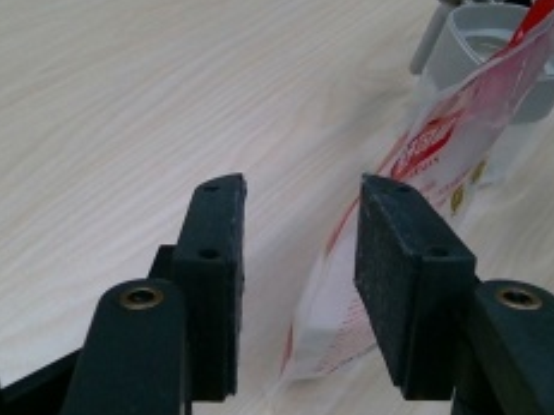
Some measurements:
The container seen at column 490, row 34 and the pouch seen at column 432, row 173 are 8.9 inches apart.
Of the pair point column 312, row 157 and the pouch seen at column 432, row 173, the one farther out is point column 312, row 157.
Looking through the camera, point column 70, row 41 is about 17.0 inches away.
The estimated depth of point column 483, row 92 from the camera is 6.5 inches.
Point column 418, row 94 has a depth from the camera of 14.7 inches.
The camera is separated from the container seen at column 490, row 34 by 13.7 inches.
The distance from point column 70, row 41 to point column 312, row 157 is 8.9 inches.
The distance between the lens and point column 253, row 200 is 13.9 inches.
